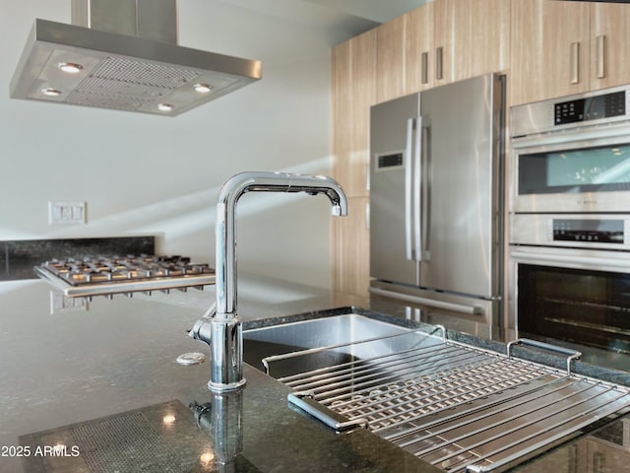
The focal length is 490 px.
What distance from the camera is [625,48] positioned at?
5.97 feet

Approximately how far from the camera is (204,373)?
0.74 m

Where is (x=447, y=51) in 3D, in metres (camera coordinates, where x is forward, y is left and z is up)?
(2.53, -0.68, 0.95)

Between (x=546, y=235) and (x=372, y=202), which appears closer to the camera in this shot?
(x=546, y=235)

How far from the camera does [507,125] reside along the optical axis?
2.26m

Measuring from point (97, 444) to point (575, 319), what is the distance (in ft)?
6.53

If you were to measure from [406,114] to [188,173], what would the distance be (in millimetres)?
1282

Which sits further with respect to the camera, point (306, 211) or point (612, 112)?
point (306, 211)

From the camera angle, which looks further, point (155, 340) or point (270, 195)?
point (270, 195)

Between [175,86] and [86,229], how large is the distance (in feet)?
3.56

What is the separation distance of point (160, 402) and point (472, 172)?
2.04 metres

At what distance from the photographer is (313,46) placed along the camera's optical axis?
333 cm

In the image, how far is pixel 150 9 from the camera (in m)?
1.73

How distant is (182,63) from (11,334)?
0.96 m

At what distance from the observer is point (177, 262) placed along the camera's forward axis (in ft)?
7.32

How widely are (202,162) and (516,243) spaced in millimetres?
1776

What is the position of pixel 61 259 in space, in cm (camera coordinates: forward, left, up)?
(239, 123, -11)

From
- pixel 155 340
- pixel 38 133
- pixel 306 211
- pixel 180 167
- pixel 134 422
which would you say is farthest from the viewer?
pixel 306 211

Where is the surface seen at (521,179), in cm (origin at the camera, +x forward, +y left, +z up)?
(220, -93, 25)

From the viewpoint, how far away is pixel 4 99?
7.56 feet

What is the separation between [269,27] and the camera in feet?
10.1

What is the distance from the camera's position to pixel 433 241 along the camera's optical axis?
257 centimetres

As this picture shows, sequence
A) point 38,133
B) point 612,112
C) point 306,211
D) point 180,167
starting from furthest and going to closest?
1. point 306,211
2. point 180,167
3. point 38,133
4. point 612,112
